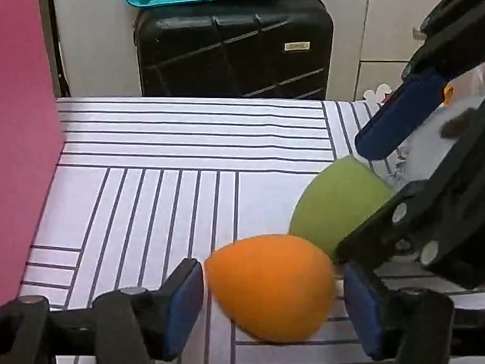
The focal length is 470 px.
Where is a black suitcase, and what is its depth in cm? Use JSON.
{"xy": [256, 45], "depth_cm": 80.5}
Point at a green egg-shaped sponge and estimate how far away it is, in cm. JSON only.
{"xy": [347, 193], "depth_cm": 19.3}
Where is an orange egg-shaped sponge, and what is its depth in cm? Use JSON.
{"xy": [274, 283], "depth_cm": 16.2}
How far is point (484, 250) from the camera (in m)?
0.11
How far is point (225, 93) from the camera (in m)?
0.85
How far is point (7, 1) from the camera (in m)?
0.17
